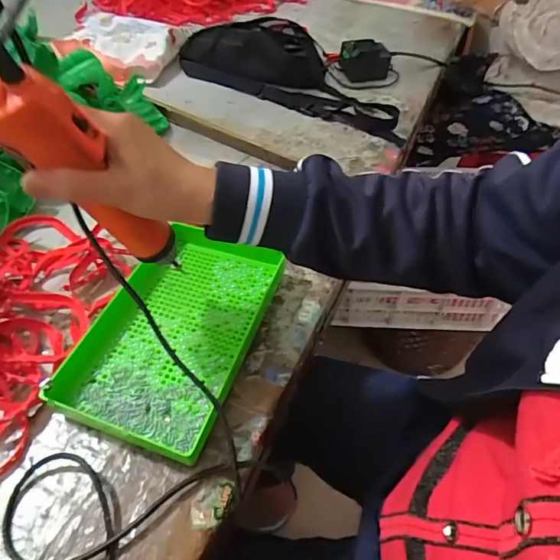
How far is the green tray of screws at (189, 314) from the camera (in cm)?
47.1
